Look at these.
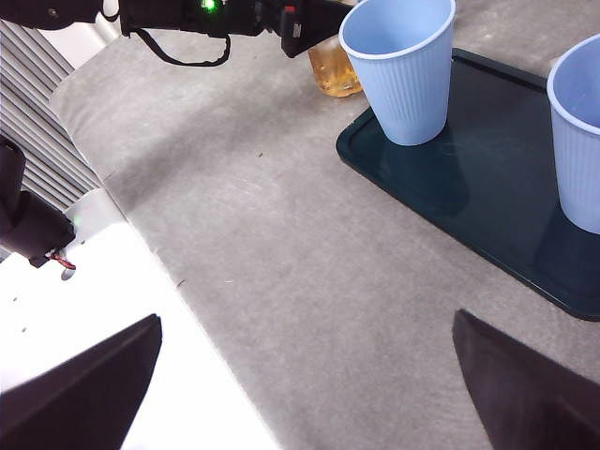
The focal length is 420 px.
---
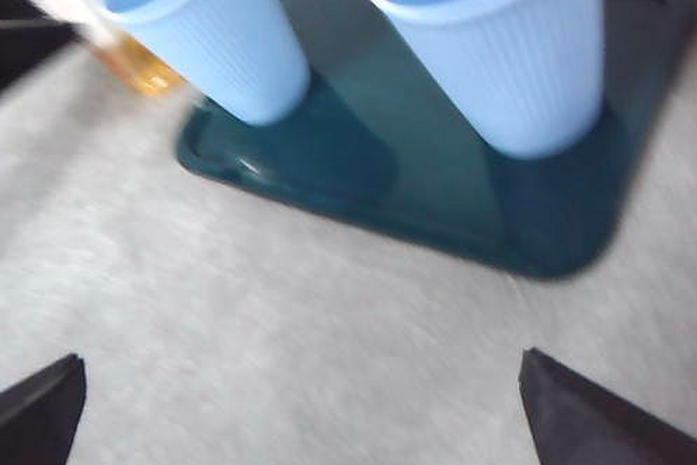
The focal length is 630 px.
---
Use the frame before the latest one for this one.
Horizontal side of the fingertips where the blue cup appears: right
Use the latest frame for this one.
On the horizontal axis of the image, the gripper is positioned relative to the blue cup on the right.
